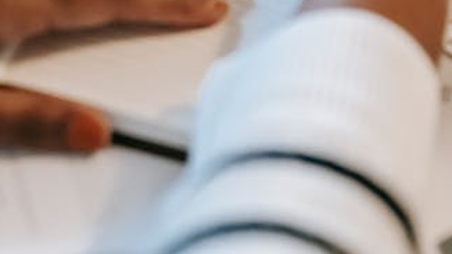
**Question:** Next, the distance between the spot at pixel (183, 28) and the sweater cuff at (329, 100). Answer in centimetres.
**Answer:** 14.2 cm.

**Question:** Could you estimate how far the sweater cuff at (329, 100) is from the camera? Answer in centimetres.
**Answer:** 60.7 cm.

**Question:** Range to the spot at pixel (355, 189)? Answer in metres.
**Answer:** 0.592 m.

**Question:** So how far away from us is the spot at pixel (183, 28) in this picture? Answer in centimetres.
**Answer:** 73.6 cm.

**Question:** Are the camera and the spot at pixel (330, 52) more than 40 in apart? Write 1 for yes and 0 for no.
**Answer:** 0

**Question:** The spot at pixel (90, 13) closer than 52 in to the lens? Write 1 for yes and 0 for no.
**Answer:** 1

